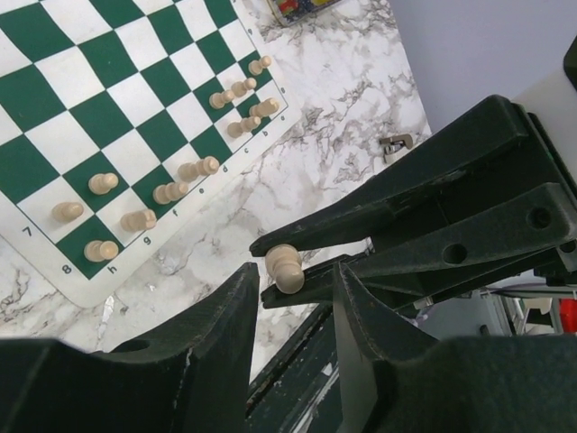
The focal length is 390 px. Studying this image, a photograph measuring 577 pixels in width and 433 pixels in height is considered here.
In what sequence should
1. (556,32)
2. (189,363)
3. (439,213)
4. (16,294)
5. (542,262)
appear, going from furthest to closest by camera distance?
1. (556,32)
2. (16,294)
3. (439,213)
4. (542,262)
5. (189,363)

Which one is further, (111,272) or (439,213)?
(111,272)

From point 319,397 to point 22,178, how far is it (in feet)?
1.26

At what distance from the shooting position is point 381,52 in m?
0.65

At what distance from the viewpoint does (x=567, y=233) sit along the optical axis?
13.2 centimetres

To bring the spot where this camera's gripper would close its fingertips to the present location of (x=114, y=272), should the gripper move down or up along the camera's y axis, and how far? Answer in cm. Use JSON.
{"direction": "down", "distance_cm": 2.6}

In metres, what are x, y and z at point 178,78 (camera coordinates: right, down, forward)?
(-0.105, -0.133, 0.384)

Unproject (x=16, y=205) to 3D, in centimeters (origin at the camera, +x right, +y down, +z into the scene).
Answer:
(-19.2, -0.8, 28.7)

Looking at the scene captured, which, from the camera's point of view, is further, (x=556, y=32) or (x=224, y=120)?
(x=556, y=32)

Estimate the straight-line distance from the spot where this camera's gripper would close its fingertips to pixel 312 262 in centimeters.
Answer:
33.8

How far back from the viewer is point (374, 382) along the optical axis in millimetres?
47

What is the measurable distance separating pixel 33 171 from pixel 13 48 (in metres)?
0.09

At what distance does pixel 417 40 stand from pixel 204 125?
0.52m

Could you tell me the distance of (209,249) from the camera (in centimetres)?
39.3

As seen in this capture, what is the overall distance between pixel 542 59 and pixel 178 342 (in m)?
0.75

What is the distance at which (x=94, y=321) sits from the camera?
31.5 cm

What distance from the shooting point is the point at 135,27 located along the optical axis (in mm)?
358

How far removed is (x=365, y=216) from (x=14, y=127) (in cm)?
26.4

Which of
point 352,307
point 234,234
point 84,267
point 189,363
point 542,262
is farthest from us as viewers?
point 234,234

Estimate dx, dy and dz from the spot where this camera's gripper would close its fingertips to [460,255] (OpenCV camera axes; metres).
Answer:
(0.067, -0.005, 0.006)

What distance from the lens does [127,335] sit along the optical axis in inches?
13.05

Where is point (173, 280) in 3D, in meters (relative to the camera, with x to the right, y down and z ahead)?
(-0.105, 0.059, 0.364)

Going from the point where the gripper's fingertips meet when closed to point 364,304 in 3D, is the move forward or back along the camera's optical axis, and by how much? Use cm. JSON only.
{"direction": "back", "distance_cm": 5.0}

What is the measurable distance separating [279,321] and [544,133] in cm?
34.9

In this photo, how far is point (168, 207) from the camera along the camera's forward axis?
1.201 ft

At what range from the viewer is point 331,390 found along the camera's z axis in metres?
0.49

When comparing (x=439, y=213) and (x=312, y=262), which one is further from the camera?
(x=312, y=262)
